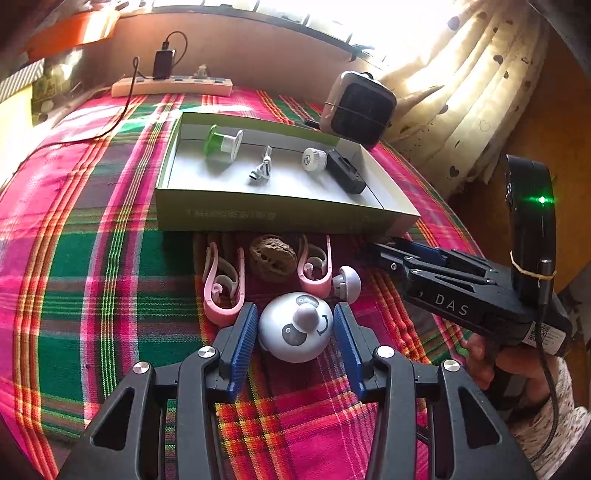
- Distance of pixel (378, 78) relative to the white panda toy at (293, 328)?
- 0.690 m
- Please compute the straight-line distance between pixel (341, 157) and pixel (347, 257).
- 0.136 m
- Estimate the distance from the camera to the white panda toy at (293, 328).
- 0.105 m
